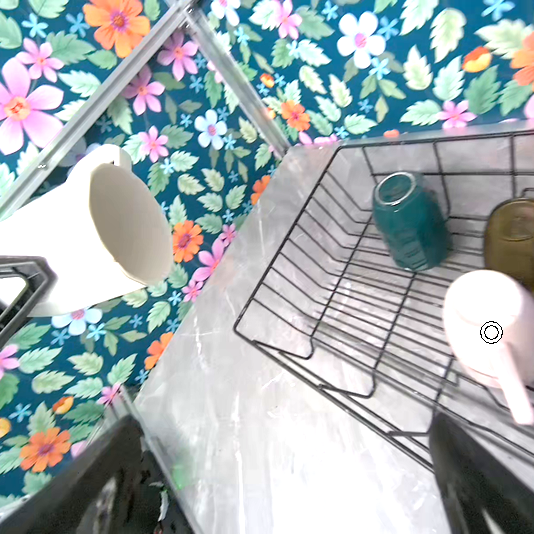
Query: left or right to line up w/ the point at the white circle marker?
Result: Right, as far as I can tell.
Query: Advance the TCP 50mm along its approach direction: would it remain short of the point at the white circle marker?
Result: yep
